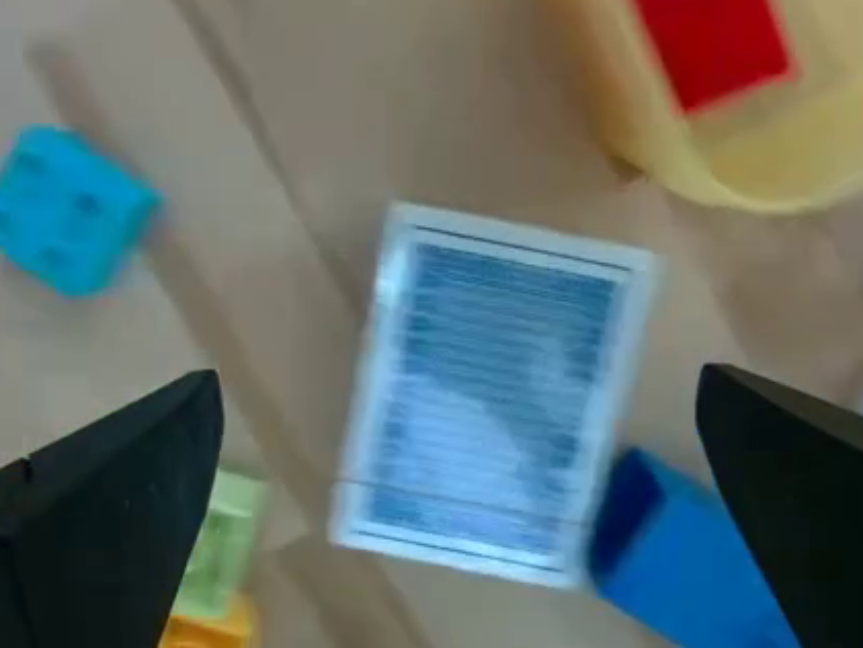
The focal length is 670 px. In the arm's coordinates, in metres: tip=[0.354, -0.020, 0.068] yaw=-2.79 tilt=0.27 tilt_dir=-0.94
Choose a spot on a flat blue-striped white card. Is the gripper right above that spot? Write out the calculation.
Flat blue-striped white card: pixel (490, 396)
Where the gripper would land: (474, 342)
Error right in the image ≈ 0.005 m
Error up in the image ≈ -0.013 m
Image right, in the arm's axes = (cos(yaw), sin(yaw)) = (cos(-2.79), sin(-2.79)) = (-0.939, -0.344)
Image up, in the arm's axes = (-sin(yaw), cos(yaw)) = (0.344, -0.939)
Move = error right * image right + error up * image up = 0.005 * (-0.939, -0.344) + (-0.013) * (0.344, -0.939) = (-0.009, 0.010) m
Target = tip + move = (0.354, -0.020) + (-0.009, 0.010) = (0.345, -0.010) m
Distance to move = sqrt((-0.009)^2 + 0.010^2) = 0.013 m
Lined up (within 0.02 m)? 0.013 < 0.02, so yes
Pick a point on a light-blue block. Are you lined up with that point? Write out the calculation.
Light-blue block: pixel (62, 212)
Where the gripper would land: (474, 342)
Error right in the image ≈ -0.101 m
Error up in the image ≈ 0.032 m
Image right, in the arm's axes = (cos(yaw), sin(yaw)) = (cos(-2.79), sin(-2.79)) = (-0.939, -0.344)
Image up, in the arm's axes = (-sin(yaw), cos(yaw)) = (0.344, -0.939)
Move = error right * image right + error up * image up = -0.101 * (-0.939, -0.344) + 0.032 * (0.344, -0.939) = (0.106, 0.005) m
Target = tip + move = (0.354, -0.020) + (0.106, 0.005) = (0.460, -0.015) m
Distance to move = sqrt(0.106^2 + 0.005^2) = 0.106 m
Lined up (within 0.02 m)? 0.106 >= 0.02, so no
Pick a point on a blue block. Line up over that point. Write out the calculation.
Blue block: pixel (677, 538)
Where the gripper would land: (474, 342)
Error right in the image ≈ 0.050 m
Error up in the image ≈ -0.045 m
Image right, in the arm's axes = (cos(yaw), sin(yaw)) = (cos(-2.79), sin(-2.79)) = (-0.939, -0.344)
Image up, in the arm's axes = (-sin(yaw), cos(yaw)) = (0.344, -0.939)
Move = error right * image right + error up * image up = 0.050 * (-0.939, -0.344) + (-0.045) * (0.344, -0.939) = (-0.062, 0.025) m
Target = tip + move = (0.354, -0.020) + (-0.062, 0.025) = (0.292, 0.005) m
Distance to move = sqrt((-0.062)^2 + 0.025^2) = 0.067 m
Lined up to begin with (within 0.02 m)? 0.067 >= 0.02, so no
